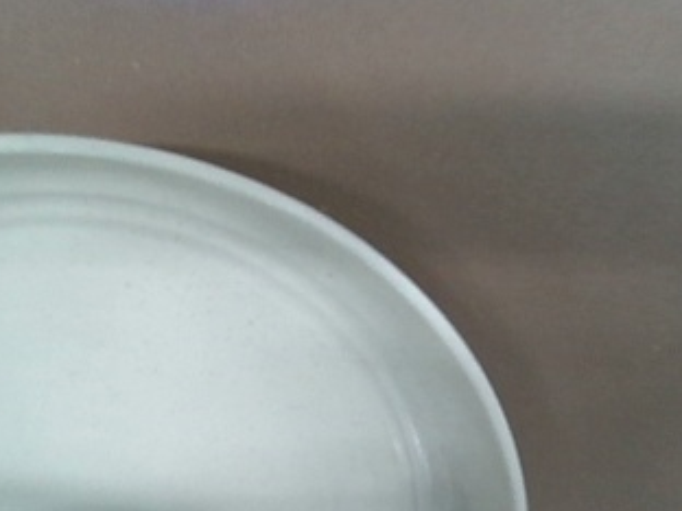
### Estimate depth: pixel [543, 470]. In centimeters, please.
20.7 cm

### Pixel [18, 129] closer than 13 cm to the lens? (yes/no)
No

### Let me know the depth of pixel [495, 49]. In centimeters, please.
17.6 cm

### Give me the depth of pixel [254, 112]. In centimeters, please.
17.3 cm

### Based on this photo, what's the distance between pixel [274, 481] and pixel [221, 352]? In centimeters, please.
3.5 cm

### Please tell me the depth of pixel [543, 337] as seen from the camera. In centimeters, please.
19.6 cm

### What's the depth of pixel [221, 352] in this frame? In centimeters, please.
18.1 cm

